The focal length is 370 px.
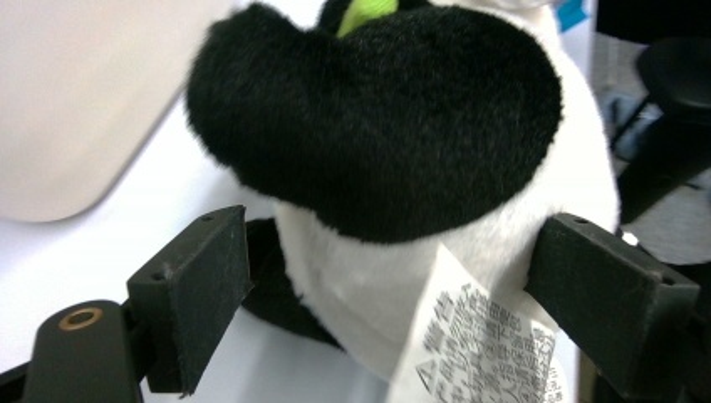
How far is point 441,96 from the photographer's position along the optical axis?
9.8cm

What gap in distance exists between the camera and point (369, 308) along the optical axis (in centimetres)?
11.5

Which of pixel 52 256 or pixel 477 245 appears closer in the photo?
pixel 477 245

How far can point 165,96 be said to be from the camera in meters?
0.242

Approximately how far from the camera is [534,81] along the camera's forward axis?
0.104 metres

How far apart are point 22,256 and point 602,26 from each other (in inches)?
60.54

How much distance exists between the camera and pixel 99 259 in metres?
0.204

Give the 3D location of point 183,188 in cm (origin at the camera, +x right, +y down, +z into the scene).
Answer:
(-11.0, -0.8, 23.1)

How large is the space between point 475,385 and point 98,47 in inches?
8.45

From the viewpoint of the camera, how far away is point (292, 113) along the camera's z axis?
0.284 feet

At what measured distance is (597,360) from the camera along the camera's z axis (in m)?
0.074

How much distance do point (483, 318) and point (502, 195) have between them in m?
0.037

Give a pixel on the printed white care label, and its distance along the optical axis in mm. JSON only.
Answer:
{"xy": [478, 334], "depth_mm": 107}

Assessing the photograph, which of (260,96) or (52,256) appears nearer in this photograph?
(260,96)

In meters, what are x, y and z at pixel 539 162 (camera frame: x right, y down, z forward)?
(0.053, -0.011, 0.104)

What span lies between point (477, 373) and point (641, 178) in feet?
1.526

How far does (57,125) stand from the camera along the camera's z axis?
0.167 m

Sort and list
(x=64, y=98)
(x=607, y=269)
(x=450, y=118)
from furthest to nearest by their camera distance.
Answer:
(x=64, y=98), (x=450, y=118), (x=607, y=269)
